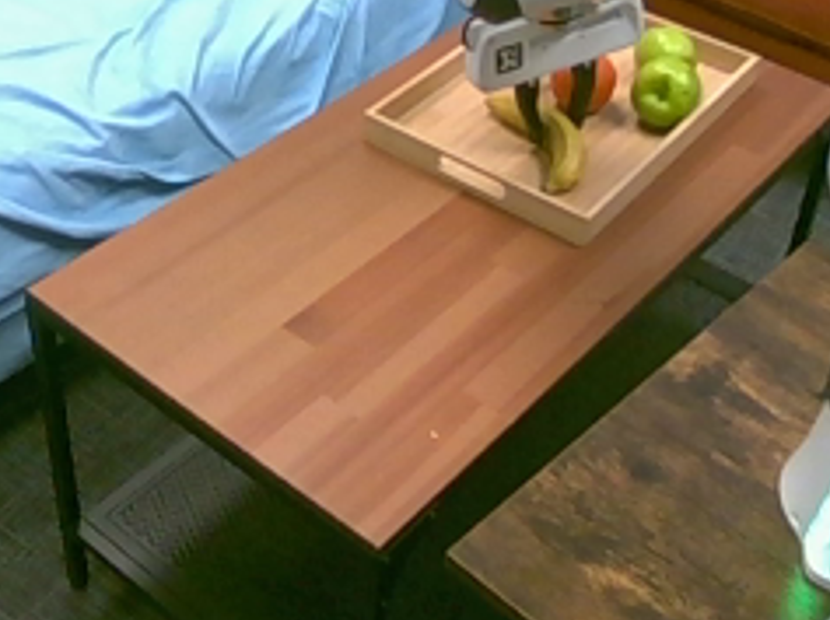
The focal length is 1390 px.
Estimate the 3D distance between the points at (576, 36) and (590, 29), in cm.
1.7
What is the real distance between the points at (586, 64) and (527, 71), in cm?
7.8
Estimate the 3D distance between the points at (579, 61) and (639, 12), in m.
0.08
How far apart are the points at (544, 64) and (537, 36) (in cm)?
3.5
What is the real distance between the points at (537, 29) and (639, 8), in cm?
11.7
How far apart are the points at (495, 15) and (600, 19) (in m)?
0.23
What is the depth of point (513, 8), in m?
1.27
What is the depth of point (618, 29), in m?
1.47
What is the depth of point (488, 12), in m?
1.28
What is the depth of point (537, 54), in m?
1.45
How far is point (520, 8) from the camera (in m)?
1.27
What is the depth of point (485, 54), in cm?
142.6
